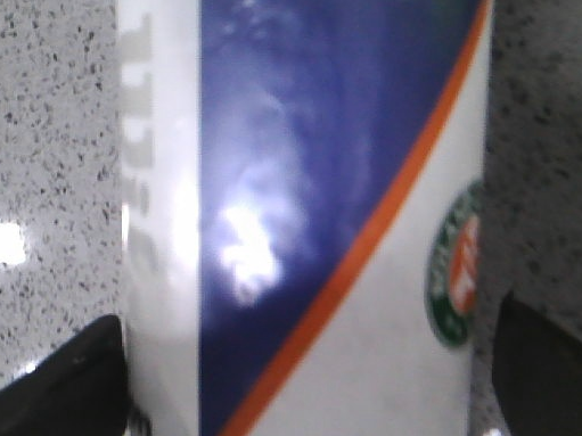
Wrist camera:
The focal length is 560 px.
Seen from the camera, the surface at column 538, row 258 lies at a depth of 5.3in.
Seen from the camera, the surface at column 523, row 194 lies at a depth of 5.2in.
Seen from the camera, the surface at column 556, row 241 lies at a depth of 5.2in.
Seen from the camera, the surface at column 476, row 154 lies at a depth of 3.4in.
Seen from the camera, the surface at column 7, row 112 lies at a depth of 6.7in.
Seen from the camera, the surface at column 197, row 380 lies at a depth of 3.2in.
